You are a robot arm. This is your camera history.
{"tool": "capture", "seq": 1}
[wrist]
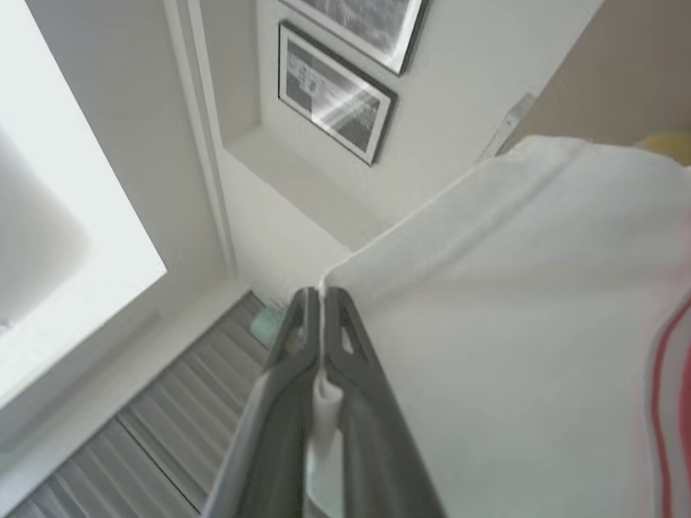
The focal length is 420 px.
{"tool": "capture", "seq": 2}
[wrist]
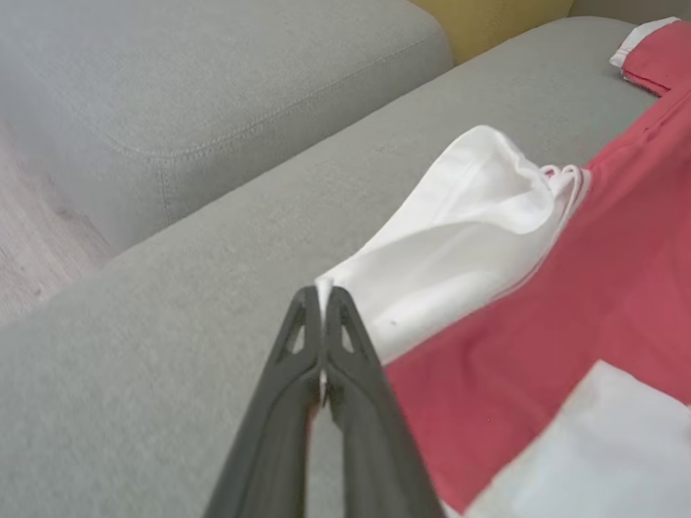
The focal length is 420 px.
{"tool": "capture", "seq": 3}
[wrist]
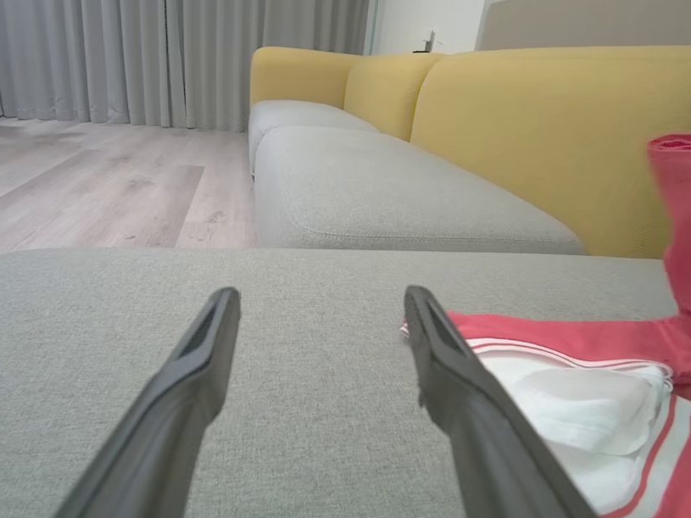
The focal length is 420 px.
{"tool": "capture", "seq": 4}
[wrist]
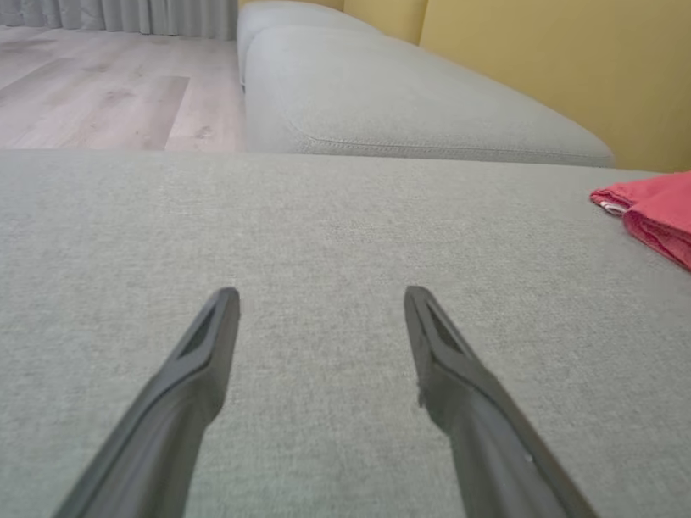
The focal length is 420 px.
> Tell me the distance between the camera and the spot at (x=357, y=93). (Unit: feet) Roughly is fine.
2 feet
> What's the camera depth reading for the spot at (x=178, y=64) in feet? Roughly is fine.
8 feet
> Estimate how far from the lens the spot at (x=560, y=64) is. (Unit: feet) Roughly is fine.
3 feet
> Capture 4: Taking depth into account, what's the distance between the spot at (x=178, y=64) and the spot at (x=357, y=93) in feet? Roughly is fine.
7 feet
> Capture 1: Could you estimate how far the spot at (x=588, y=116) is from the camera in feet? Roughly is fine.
3 feet
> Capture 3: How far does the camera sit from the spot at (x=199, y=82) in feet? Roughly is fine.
11 feet
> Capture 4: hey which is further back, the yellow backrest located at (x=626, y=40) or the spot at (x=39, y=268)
the yellow backrest located at (x=626, y=40)
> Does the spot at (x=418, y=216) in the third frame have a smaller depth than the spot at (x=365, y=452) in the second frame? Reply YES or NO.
NO
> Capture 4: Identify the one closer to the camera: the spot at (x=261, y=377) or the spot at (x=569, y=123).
the spot at (x=261, y=377)
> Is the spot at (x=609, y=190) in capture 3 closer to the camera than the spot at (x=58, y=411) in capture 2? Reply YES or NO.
NO
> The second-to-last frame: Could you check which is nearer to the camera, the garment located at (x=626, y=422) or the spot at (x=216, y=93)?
the garment located at (x=626, y=422)
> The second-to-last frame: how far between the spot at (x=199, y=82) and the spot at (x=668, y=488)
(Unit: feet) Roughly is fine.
12 feet
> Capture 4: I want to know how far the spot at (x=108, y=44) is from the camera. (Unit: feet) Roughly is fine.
8 feet
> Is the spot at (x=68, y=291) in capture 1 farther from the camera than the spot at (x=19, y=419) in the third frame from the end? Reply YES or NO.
YES
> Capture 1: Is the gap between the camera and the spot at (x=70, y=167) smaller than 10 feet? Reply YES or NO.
YES
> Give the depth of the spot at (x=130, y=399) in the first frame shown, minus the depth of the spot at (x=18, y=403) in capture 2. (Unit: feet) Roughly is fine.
10 feet
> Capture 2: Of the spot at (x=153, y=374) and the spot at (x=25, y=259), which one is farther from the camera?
the spot at (x=25, y=259)
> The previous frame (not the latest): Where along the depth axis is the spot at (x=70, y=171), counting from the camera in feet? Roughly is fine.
6 feet
